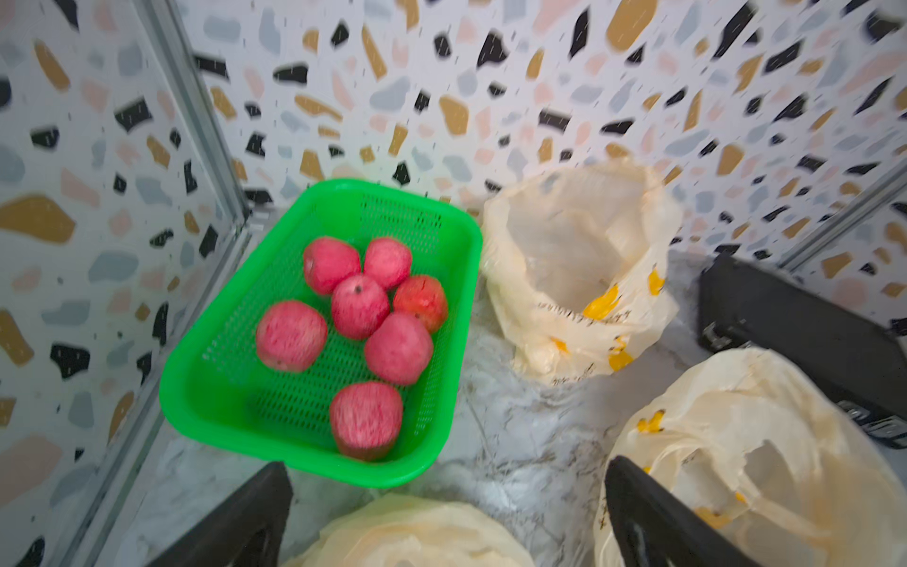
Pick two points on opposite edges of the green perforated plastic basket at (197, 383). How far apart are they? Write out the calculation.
True span ≈ 25.9 cm
Opposite edges: (218, 294), (462, 361)
Span in the image = √((462 - 218)² + (361 - 294)²) = 253 px
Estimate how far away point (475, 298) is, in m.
0.510
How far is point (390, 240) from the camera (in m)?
0.446
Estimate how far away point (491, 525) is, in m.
0.292
